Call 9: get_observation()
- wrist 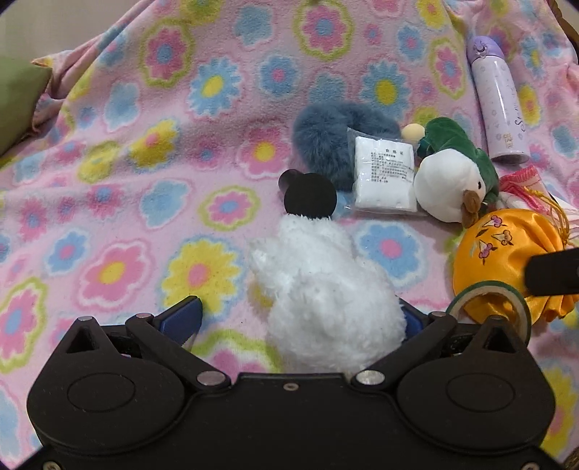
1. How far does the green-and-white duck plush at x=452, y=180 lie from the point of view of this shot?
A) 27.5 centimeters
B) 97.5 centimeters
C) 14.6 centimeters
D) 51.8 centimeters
C) 14.6 centimeters
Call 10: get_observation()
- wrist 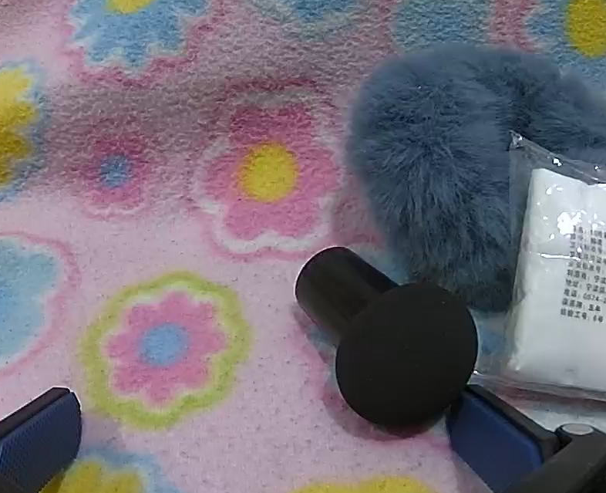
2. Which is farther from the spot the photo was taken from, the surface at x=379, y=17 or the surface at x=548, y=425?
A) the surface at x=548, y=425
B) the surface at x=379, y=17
B) the surface at x=379, y=17
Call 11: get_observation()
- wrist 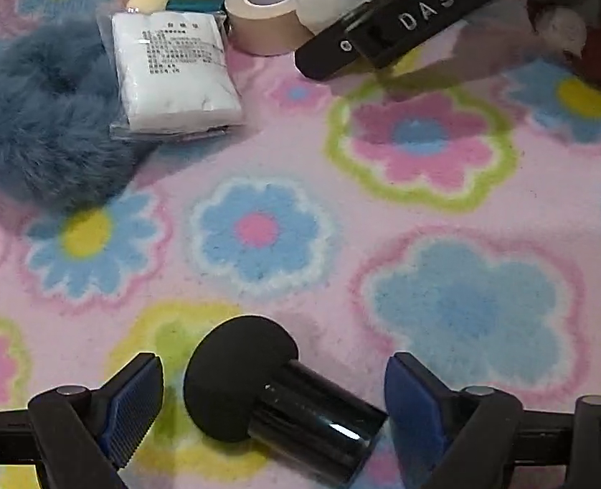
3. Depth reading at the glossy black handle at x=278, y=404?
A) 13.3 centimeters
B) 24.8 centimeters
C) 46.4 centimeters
A) 13.3 centimeters
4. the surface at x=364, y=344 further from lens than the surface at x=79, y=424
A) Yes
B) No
A) Yes
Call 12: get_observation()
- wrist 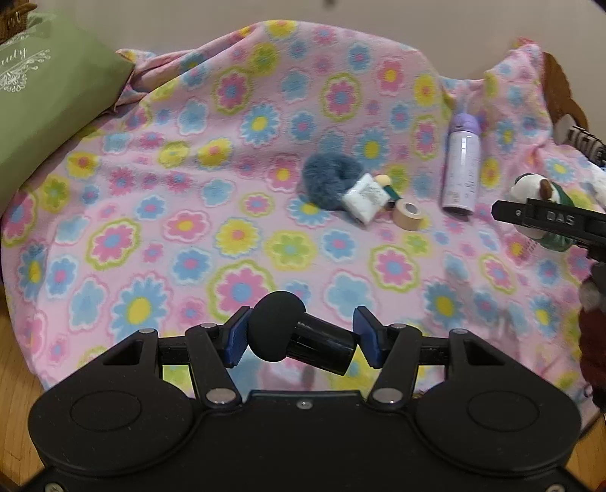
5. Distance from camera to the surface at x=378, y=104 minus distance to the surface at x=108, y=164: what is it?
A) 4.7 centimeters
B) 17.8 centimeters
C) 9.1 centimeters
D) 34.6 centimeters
C) 9.1 centimeters
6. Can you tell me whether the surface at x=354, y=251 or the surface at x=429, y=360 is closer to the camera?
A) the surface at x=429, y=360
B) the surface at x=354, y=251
A) the surface at x=429, y=360
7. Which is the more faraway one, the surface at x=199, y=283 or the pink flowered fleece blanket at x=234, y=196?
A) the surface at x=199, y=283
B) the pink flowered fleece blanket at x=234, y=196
B) the pink flowered fleece blanket at x=234, y=196
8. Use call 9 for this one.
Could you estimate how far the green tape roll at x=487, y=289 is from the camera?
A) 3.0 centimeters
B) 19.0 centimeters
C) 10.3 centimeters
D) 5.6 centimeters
C) 10.3 centimeters
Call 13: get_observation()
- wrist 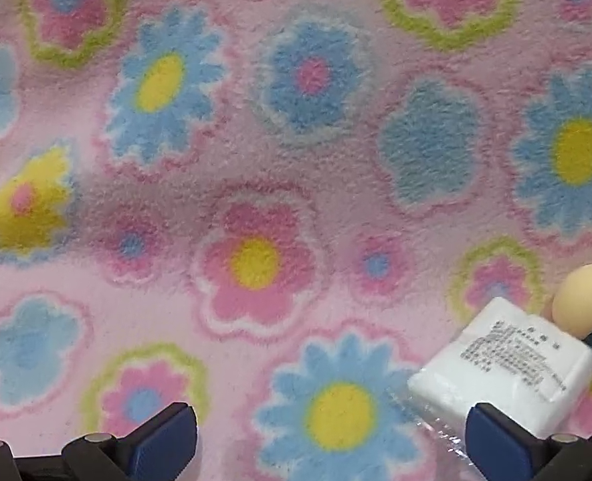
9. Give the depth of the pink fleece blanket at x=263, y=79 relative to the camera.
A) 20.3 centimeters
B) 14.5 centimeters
A) 20.3 centimeters
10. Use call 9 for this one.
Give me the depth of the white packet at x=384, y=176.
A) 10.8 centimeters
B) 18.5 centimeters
B) 18.5 centimeters
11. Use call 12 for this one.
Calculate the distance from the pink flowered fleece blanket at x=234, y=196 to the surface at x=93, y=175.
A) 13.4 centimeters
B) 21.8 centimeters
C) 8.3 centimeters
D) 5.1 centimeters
B) 21.8 centimeters
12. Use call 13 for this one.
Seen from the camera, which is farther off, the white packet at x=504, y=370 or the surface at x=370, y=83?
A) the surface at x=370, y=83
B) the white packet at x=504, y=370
A) the surface at x=370, y=83
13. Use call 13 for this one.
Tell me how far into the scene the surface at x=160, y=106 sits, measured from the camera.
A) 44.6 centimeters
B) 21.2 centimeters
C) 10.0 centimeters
B) 21.2 centimeters
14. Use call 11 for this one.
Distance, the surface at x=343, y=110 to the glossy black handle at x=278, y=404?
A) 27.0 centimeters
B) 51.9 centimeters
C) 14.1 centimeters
C) 14.1 centimeters
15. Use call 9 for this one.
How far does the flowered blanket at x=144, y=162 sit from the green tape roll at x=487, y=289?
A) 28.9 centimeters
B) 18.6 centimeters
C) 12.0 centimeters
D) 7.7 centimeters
A) 28.9 centimeters
